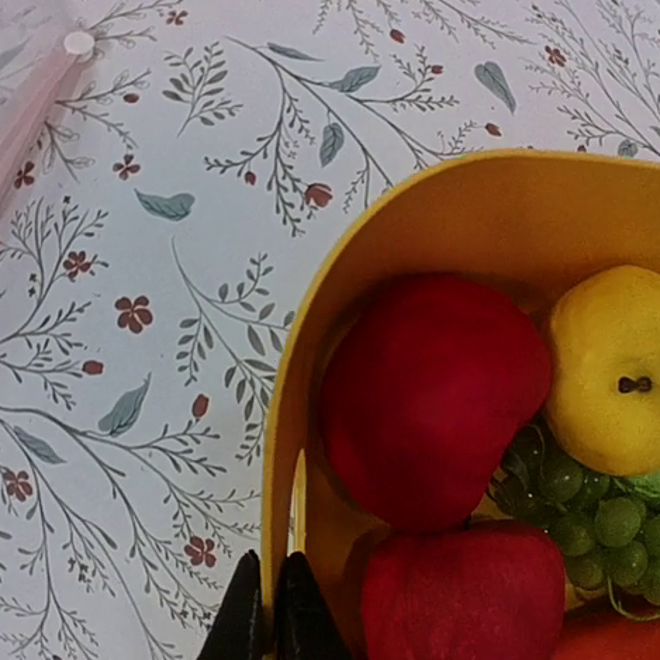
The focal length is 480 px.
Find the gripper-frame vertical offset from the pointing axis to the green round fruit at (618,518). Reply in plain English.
Shift 1.4 in down.
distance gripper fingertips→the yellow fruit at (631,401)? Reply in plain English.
Roughly 4.9 in.
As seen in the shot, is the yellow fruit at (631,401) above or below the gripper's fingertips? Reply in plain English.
The yellow fruit at (631,401) appears above the gripper's fingertips in the shot.
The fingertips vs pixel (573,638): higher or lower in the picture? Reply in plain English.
In the picture, the fingertips appear higher than pixel (573,638).
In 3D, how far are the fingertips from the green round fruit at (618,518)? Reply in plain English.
It measures 5.4 in.
